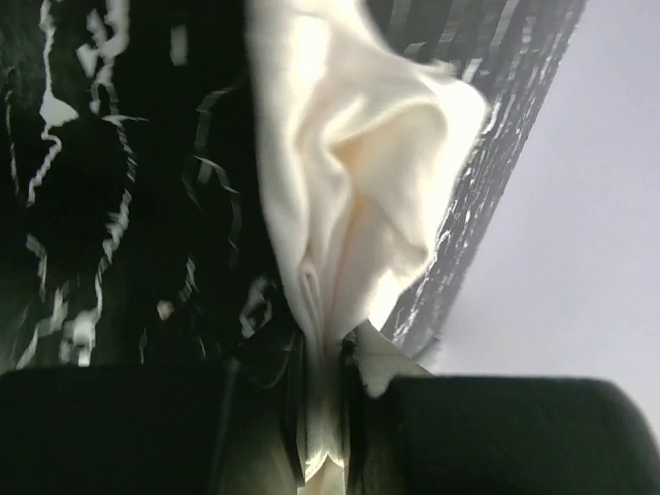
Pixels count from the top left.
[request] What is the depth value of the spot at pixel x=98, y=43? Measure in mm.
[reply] About 102 mm from the camera.
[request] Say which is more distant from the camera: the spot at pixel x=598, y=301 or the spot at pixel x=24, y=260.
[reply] Probably the spot at pixel x=598, y=301.
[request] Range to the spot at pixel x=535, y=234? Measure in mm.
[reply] Maybe 692 mm.
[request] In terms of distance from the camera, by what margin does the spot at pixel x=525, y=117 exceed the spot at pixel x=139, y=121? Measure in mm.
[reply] Just about 450 mm.
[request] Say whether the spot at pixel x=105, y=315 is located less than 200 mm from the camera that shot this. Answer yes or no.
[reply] Yes.
